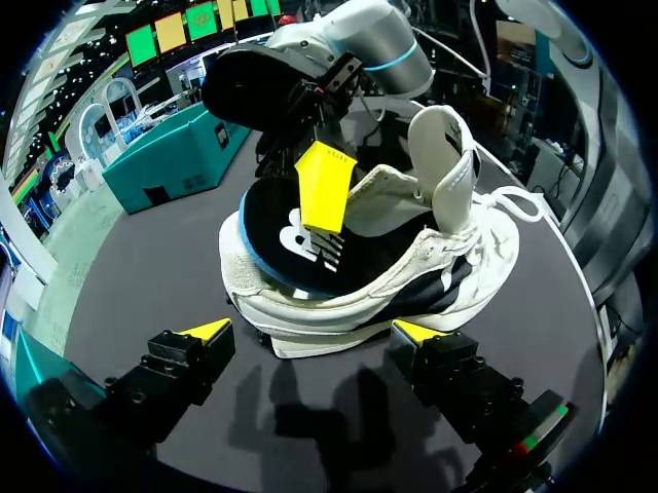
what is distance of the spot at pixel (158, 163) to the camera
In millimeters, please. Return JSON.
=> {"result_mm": 308}
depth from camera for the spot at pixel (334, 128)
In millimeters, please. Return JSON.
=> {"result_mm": 113}
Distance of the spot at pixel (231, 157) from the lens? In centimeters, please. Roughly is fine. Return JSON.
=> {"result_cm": 44}
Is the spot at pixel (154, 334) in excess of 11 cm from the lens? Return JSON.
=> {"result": true}
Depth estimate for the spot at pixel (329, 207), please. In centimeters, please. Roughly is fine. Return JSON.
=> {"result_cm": 10}
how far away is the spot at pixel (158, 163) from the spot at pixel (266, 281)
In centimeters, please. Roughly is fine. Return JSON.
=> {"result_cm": 39}
